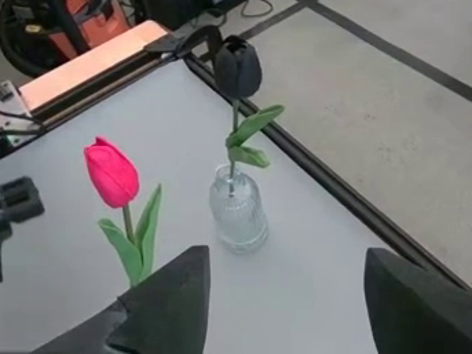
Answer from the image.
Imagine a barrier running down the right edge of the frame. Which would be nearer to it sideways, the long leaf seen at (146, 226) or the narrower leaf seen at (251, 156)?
The narrower leaf
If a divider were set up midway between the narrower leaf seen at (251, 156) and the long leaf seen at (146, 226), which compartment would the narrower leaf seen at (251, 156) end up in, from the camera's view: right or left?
Right
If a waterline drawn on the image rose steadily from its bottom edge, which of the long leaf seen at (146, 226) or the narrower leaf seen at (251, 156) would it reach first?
The long leaf
